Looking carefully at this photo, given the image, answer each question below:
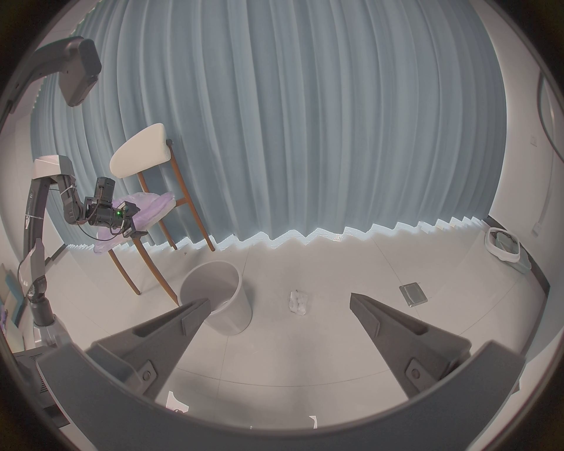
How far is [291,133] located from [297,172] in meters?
0.198

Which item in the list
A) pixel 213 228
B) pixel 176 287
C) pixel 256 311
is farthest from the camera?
pixel 213 228

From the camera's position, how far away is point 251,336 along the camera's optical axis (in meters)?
0.504

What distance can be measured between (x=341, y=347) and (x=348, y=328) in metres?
0.084

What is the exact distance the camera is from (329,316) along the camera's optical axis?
0.547 metres

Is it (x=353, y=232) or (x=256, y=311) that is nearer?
(x=256, y=311)

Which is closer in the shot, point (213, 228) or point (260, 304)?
point (260, 304)

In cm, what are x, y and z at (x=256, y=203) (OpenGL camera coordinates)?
(-15.3, 14.3, -92.4)

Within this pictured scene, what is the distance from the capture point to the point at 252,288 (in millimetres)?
706

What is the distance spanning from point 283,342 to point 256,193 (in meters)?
0.758

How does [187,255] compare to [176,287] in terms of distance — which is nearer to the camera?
[176,287]

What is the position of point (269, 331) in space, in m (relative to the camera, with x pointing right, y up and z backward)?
(-0.047, -0.405, -0.520)

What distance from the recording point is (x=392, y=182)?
76.7cm

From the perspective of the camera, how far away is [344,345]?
0.439 m

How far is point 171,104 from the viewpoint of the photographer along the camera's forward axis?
558 mm

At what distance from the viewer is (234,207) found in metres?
0.850

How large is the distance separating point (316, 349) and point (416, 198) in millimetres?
1042

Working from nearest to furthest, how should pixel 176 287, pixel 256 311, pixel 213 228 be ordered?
pixel 256 311, pixel 176 287, pixel 213 228

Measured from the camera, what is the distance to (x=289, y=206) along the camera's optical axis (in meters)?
0.917

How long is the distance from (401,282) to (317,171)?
70.7cm

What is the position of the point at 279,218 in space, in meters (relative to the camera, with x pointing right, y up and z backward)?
(-0.015, 0.051, -0.931)

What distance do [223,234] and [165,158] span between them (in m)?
0.588

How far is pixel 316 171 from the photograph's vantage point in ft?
2.486
